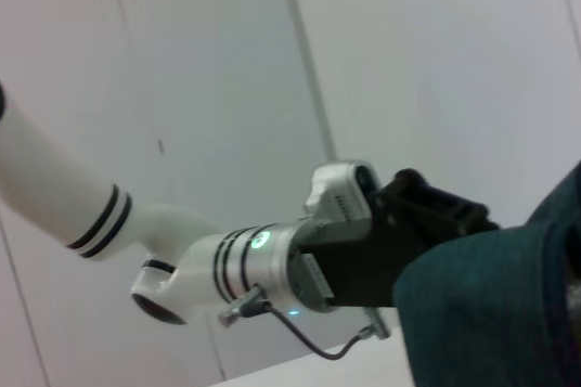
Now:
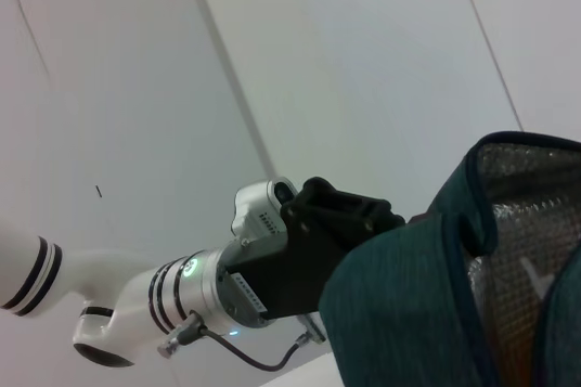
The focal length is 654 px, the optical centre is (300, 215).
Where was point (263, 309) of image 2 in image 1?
[330, 294]
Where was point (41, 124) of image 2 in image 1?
[115, 67]
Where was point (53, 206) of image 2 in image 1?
[116, 150]
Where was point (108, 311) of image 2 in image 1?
[170, 267]
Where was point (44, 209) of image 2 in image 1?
[108, 152]
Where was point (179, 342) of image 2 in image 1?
[241, 313]
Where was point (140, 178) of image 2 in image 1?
[203, 134]
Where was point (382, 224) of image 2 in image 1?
[475, 229]
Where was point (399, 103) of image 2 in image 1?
[480, 95]
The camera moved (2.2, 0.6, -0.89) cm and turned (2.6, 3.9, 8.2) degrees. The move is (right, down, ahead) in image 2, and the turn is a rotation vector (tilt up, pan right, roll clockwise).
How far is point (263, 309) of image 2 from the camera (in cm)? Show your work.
In image 1: (330, 294)
Lens distortion: small
With the camera's turn undone = (330, 294) rotated by (-2.6, -3.9, -8.2) degrees = (299, 322)
Shift in x = 299 - 263 = 36 px
Pixels from centre = 299 - 300 = -1 px
Depth = (focal length × move right - pixels from centre × move ahead) / shift = (654 × 2.2 - (-1) × (-0.89)) / 36 = (1438.8 - 0.89) / 36 = 1437.91 / 36 = 39.9 cm
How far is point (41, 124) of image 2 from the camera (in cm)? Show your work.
In image 1: (115, 67)
Lens distortion: small
With the camera's turn undone = (115, 67) rotated by (-2.6, -3.9, -8.2) degrees = (50, 126)
Shift in x = 50 - 41 = 9 px, too small to triangulate
Depth ≈ 145.1 cm
